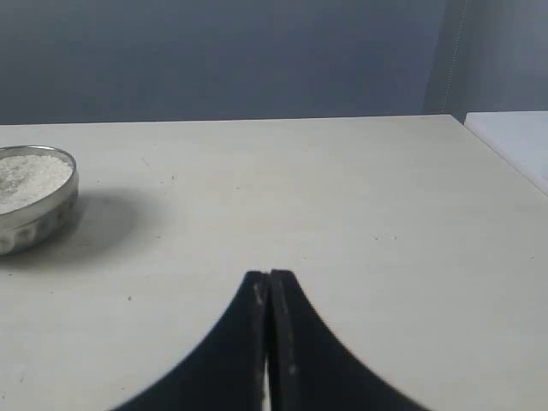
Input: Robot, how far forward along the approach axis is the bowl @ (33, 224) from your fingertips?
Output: approx. 238 millimetres
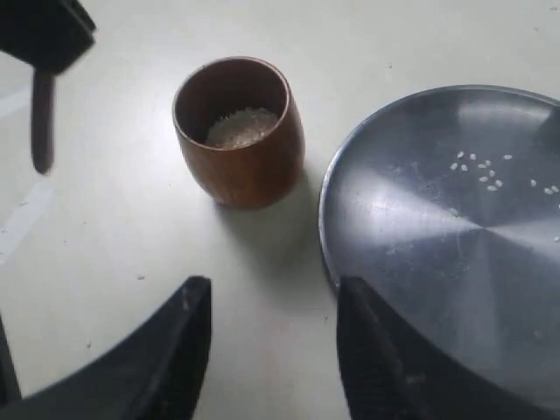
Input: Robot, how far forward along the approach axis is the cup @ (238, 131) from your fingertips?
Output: approx. 167 millimetres
